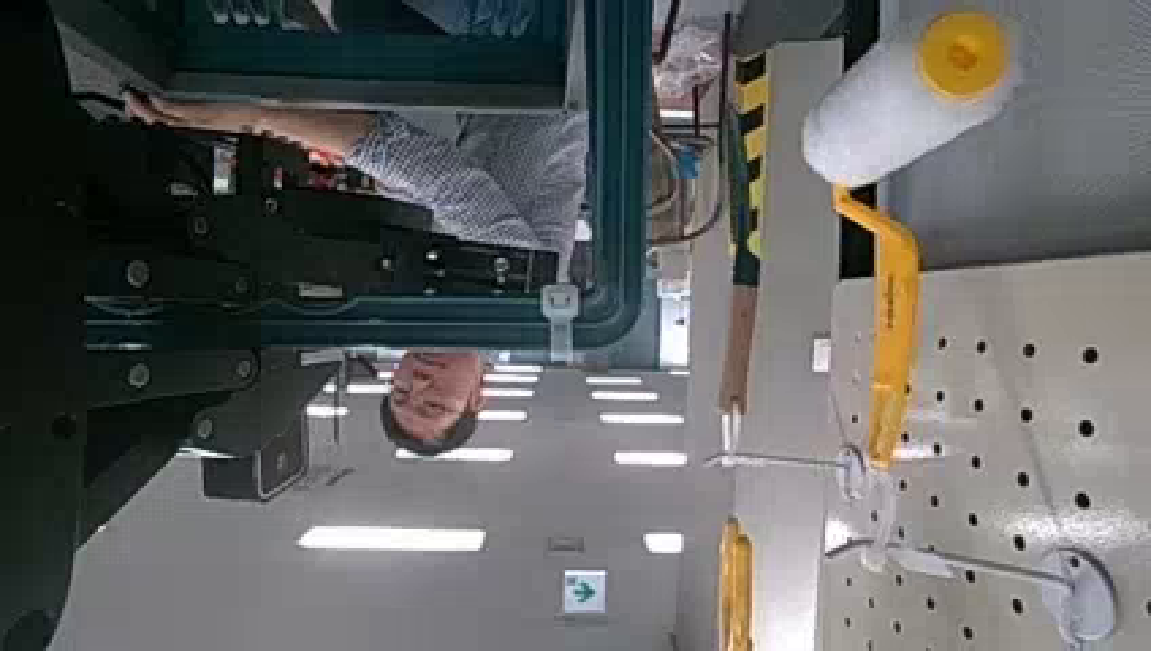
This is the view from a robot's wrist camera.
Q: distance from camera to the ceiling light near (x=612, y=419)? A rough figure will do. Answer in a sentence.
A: The ceiling light near (x=612, y=419) has a depth from the camera of 401cm.
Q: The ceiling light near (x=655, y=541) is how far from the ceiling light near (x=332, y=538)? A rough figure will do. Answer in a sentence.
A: The distance of the ceiling light near (x=332, y=538) from the ceiling light near (x=655, y=541) is about 188cm.
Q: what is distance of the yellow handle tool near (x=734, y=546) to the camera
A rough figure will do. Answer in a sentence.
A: Relative to the camera, the yellow handle tool near (x=734, y=546) sits at a depth of 39cm.
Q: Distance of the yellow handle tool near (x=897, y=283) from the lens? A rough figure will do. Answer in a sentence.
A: Along the camera's viewing axis, the yellow handle tool near (x=897, y=283) is 22cm out.
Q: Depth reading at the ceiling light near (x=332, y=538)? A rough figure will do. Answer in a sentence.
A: The photo places the ceiling light near (x=332, y=538) at a depth of 343cm.
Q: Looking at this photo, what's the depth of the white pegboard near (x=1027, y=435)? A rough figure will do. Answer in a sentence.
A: The white pegboard near (x=1027, y=435) has a depth from the camera of 26cm.
